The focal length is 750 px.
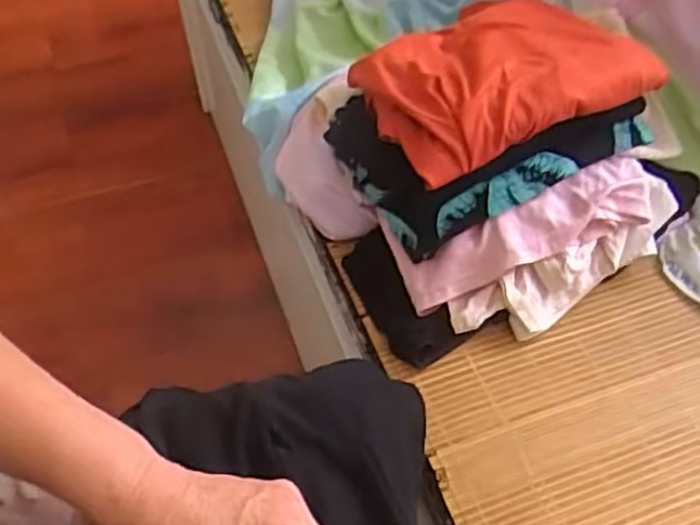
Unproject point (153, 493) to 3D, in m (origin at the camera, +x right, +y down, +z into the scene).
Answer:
(-0.093, 0.109, 0.354)

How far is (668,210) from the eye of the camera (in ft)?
2.23

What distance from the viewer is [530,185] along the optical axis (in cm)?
65.5

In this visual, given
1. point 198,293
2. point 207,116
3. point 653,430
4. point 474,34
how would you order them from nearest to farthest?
point 653,430 → point 474,34 → point 198,293 → point 207,116

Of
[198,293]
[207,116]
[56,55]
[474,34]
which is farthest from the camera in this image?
[56,55]

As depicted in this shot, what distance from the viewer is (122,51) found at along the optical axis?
60.37 inches

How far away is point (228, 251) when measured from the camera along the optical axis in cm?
114.0

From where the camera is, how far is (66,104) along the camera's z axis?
1501 millimetres

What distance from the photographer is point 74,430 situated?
356 millimetres

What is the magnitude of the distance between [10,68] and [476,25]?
1314 mm

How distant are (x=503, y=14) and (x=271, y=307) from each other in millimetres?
592

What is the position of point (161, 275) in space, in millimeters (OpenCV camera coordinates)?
(-290, 20, 1163)

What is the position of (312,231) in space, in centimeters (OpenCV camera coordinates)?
(-3.6, -3.1, 73.2)

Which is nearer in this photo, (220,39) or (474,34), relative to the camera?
(474,34)

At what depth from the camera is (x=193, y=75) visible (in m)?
1.45

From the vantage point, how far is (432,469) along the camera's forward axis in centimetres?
57.5

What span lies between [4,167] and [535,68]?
121.2cm

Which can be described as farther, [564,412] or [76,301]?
[76,301]

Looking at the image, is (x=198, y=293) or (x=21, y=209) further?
(x=21, y=209)

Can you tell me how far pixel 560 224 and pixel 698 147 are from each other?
188 millimetres

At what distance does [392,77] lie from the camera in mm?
652

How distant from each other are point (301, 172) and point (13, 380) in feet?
1.34

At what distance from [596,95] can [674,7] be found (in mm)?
166
